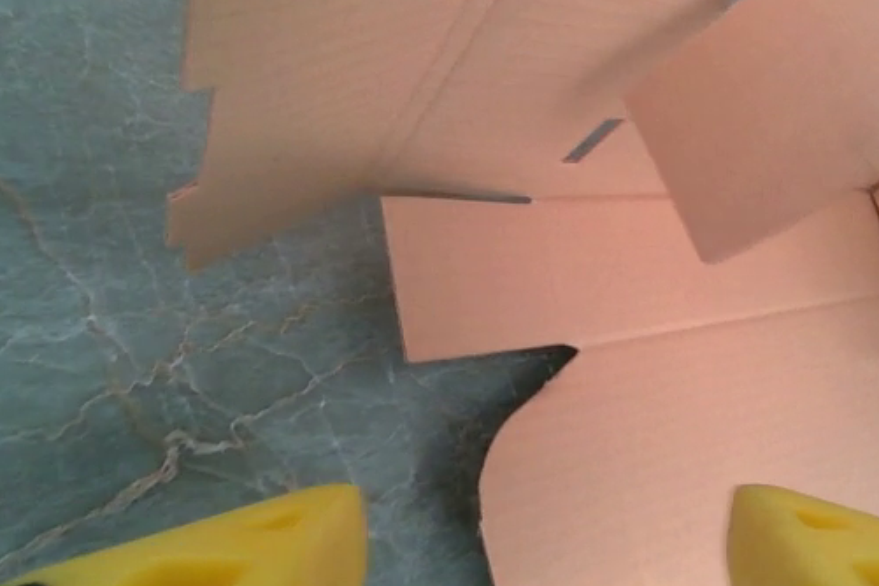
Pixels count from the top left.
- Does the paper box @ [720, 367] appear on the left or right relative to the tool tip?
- I'd say right.
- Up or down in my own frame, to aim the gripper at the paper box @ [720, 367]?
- It's down.
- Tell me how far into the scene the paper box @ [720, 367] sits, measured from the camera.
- Approximately 19.1 cm.
